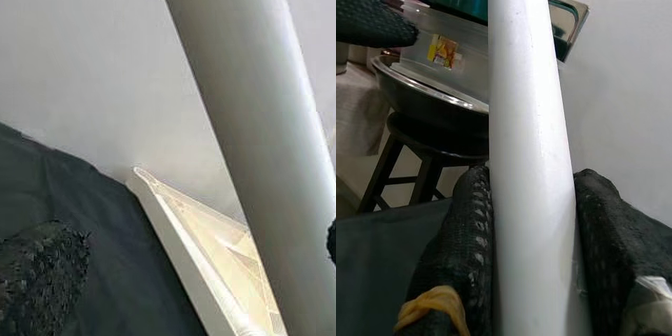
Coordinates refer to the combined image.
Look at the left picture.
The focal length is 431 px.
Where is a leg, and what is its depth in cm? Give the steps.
Pixel: (265, 153)
Edge pixels: (242, 207), (334, 174)
Apparent size = √((334 − 242)² + (207 − 174)²) = 98 px
Actual size ≈ 3.0 cm
Depth = focal length × actual size ÷ apparent size = 431 × 3.0 ÷ 98 = 13.2 cm
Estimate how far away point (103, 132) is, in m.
0.73
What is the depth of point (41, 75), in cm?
63.3
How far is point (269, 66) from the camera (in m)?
0.12
